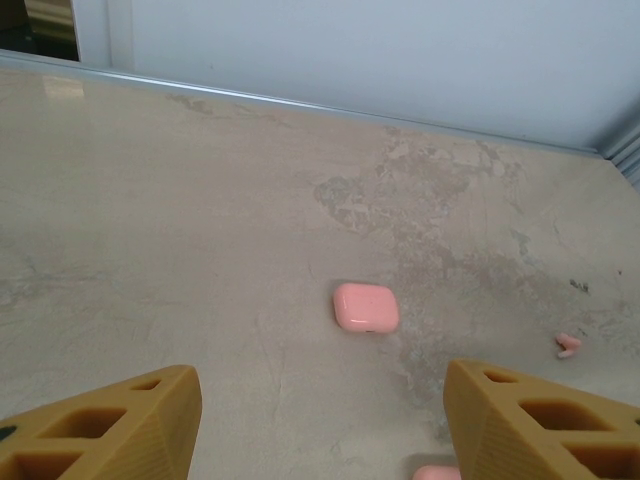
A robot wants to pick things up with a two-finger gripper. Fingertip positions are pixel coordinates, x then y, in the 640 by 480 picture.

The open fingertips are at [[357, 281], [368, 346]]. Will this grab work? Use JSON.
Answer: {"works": true}

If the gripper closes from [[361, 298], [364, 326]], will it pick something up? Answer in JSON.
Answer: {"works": false, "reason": "too_narrow"}

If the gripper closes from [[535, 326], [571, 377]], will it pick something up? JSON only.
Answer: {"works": false, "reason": "misses"}

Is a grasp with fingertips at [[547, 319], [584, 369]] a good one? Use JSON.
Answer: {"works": true}

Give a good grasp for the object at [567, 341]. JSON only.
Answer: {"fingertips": [[543, 337], [585, 350]]}

